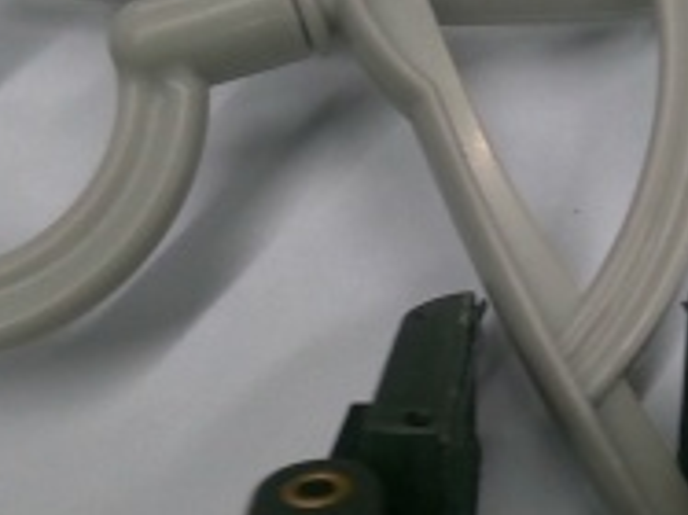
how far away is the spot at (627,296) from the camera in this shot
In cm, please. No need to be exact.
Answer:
Around 9 cm
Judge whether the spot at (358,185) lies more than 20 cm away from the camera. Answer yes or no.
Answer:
No
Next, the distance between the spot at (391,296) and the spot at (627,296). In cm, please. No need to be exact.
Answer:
Around 4 cm
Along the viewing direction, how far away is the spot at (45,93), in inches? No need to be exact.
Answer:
Around 5 in
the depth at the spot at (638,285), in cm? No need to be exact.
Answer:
Around 9 cm
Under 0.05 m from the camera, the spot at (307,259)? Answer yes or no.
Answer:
No
